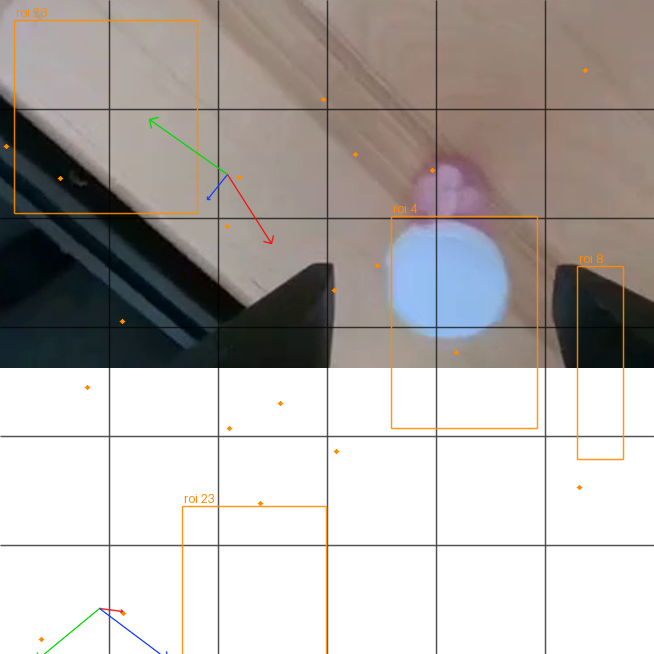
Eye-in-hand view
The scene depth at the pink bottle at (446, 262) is 11.9 cm.
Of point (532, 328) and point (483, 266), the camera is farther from point (532, 328).
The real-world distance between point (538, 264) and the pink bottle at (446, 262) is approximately 7.8 cm.
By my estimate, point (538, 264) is 18.2 cm from the camera.
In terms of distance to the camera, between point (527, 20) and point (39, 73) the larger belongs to point (39, 73).
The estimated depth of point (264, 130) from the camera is 18.7 cm.
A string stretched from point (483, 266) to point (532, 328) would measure 8.9 cm.
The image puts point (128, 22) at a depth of 18.4 cm.
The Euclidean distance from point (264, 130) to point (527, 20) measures 8.7 cm.
